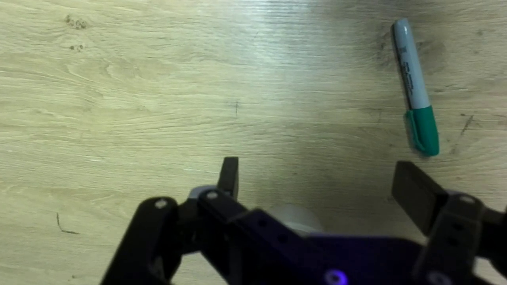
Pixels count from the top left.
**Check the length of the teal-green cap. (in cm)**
4.9 cm

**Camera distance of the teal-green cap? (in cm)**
28.0 cm

